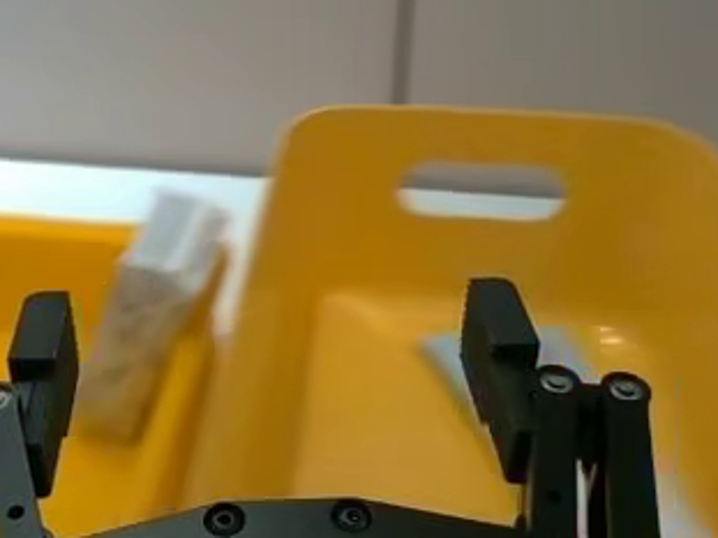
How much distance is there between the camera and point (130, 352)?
1.253 ft

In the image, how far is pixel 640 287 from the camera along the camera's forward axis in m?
0.47

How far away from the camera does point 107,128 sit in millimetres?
567

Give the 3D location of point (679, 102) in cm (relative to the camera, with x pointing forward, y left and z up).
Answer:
(52.8, -17.7, 9.4)

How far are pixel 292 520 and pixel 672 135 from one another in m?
0.35

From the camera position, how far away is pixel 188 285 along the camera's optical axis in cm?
36.3

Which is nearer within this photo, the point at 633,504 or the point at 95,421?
the point at 633,504

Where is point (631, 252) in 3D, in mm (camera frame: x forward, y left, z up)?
(470, -133, 9)

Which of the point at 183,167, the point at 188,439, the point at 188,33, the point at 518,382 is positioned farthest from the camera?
the point at 183,167

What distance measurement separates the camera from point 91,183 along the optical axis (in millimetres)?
575

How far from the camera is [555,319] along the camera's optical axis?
1.651 ft

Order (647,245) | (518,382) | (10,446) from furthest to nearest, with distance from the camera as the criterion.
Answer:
(647,245)
(518,382)
(10,446)

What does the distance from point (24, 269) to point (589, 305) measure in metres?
0.29

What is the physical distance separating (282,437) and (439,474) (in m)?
0.07

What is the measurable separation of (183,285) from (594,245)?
22.3 cm

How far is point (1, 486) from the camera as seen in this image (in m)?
0.14

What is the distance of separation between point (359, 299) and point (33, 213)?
0.21 meters

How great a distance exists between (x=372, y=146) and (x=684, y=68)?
196mm

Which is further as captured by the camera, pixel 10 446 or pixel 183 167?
pixel 183 167

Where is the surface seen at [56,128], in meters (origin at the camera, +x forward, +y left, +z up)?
(0.570, 0.197, 0.092)

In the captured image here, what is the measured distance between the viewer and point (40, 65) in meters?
0.54

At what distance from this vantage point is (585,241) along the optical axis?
48.0cm

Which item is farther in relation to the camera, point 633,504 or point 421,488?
point 421,488
